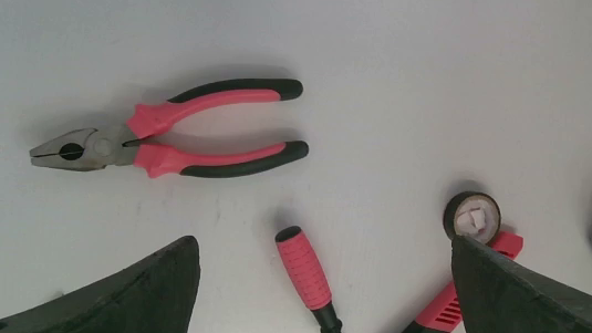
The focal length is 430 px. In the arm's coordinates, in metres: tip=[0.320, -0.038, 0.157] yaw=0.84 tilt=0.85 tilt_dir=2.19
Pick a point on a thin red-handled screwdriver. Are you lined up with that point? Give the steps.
Thin red-handled screwdriver: pixel (301, 262)
Going straight down, the gripper lands at: (275, 211)
Gap right in the image ~ 0.014 m
Gap up in the image ~ -0.032 m
Image right, in the arm's axes = (cos(yaw), sin(yaw)) = (cos(0.84), sin(0.84)) = (0.667, 0.745)
Image up, in the arm's axes = (-sin(yaw), cos(yaw)) = (-0.745, 0.667)
Move = gap right * image right + gap up * image up = 0.014 * (0.667, 0.745) + (-0.032) * (-0.745, 0.667) = (0.033, -0.011) m
Target = tip + move = (0.320, -0.038) + (0.033, -0.011) = (0.353, -0.049) m
Length of the move = sqrt(0.033**2 + (-0.011)**2) = 0.035 m
Lined up (within 0.02 m)? 0.035 >= 0.02, so no
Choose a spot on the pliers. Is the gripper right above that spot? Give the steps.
Pliers: pixel (82, 149)
Going straight down, the gripper lands at: (275, 211)
Gap right in the image ~ -0.113 m
Gap up in the image ~ 0.040 m
Image right, in the arm's axes = (cos(yaw), sin(yaw)) = (cos(0.84), sin(0.84)) = (0.667, 0.745)
Image up, in the arm's axes = (-sin(yaw), cos(yaw)) = (-0.745, 0.667)
Move = gap right * image right + gap up * image up = -0.113 * (0.667, 0.745) + 0.040 * (-0.745, 0.667) = (-0.105, -0.058) m
Target = tip + move = (0.320, -0.038) + (-0.105, -0.058) = (0.215, -0.096) m
Length of the move = sqrt((-0.105)**2 + (-0.058)**2) = 0.120 m
Lined up (within 0.02 m)? 0.120 >= 0.02, so no
